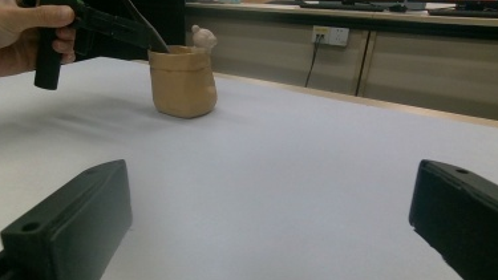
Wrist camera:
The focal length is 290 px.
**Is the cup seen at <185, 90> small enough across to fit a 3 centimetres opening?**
No

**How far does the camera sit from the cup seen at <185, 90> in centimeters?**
34.5

